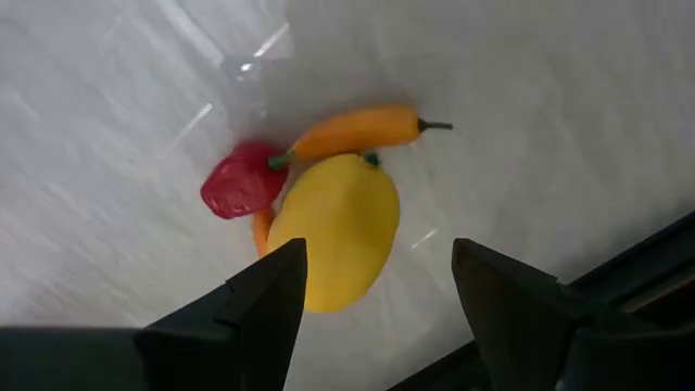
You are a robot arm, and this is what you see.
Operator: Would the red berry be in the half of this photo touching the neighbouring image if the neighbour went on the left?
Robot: yes
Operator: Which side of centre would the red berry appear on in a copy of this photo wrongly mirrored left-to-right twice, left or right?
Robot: left
